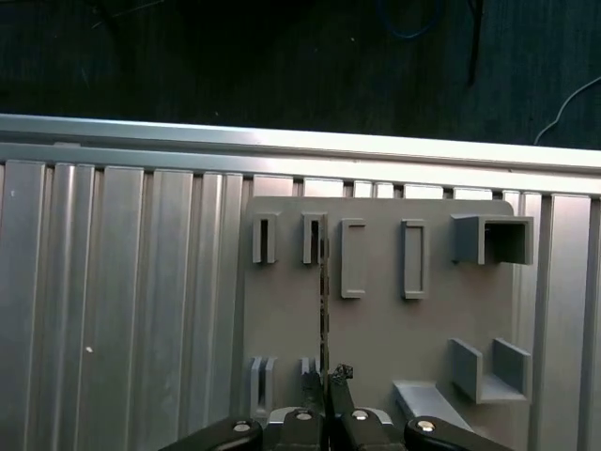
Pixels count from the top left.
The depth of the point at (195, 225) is 29 cm.
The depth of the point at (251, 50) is 113 cm.
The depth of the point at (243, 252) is 29 cm.
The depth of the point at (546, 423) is 29 cm.
